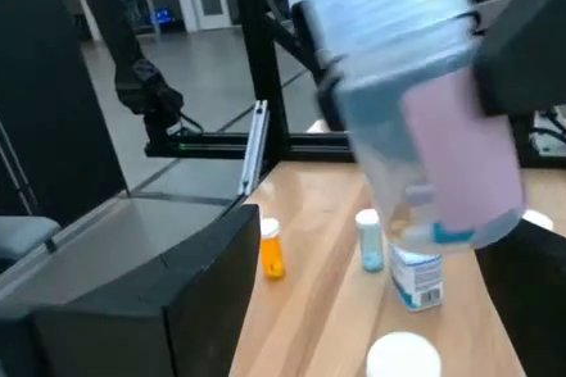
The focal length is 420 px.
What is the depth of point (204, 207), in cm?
225.4
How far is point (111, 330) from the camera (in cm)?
4.6
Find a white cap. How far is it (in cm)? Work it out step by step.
Location: (402, 357)
Endpoints: (368, 354), (438, 354)
Size in the image = 438 - 368 = 70 px
True size: about 4.3 cm
Depth = focal length * true size / size in the image = 420 * 4.3 / 70 = 25.8 cm
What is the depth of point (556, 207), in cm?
48.4
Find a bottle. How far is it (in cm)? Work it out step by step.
Location: (270, 225)
Endpoints: (267, 218), (274, 278)
Size in the image = sqrt((274 - 267)^2 + (278 - 218)^2) = 60 px
True size: about 6.5 cm
Depth = focal length * true size / size in the image = 420 * 6.5 / 60 = 45.5 cm
